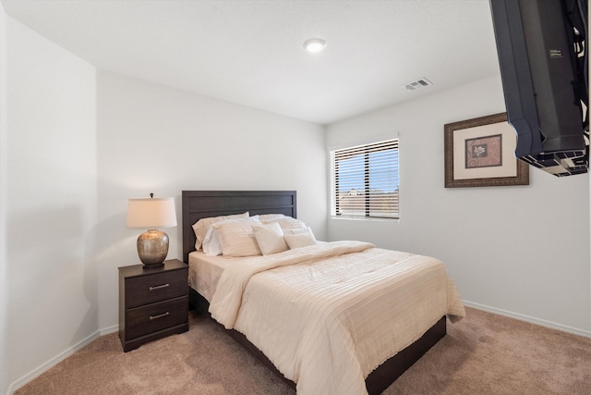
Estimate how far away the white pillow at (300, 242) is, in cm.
291.0
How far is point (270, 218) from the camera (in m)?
3.510
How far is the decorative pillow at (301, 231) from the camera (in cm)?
311.0
